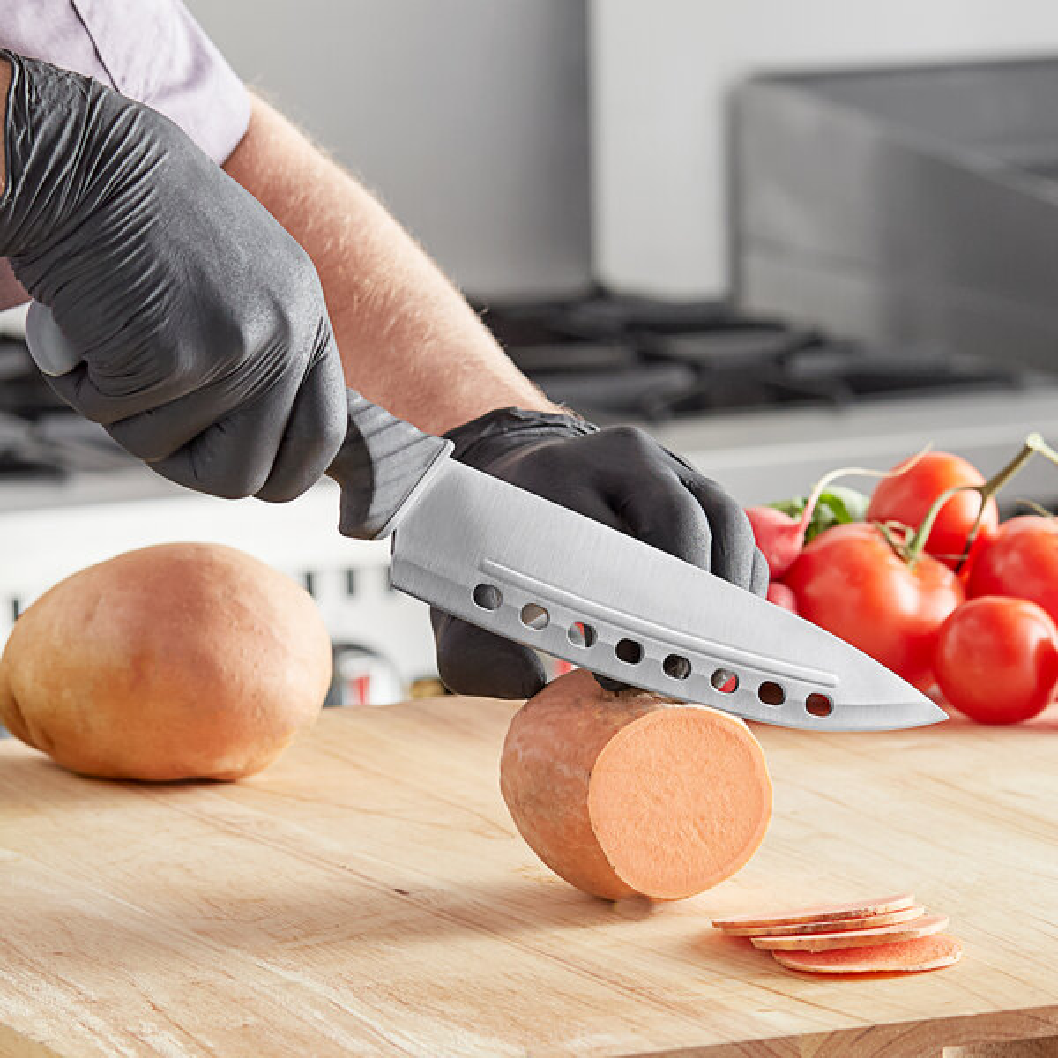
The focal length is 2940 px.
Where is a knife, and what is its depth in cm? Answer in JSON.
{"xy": [584, 581], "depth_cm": 92.2}
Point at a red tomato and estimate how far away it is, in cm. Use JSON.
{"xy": [875, 596], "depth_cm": 115.2}
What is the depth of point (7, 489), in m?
1.507
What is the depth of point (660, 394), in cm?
172.8
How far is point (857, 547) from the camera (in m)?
1.166
